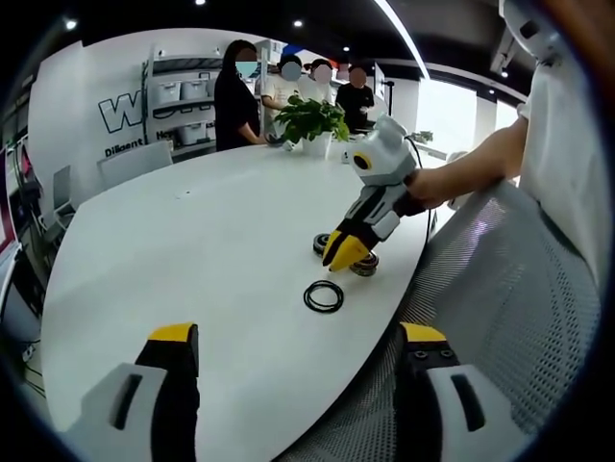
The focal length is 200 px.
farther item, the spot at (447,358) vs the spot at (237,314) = spot at (237,314)
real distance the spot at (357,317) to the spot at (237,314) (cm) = 13.7
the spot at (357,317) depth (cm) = 21.3
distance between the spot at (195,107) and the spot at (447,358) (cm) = 309.9
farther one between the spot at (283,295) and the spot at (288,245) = spot at (288,245)
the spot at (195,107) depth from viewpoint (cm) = 208.6
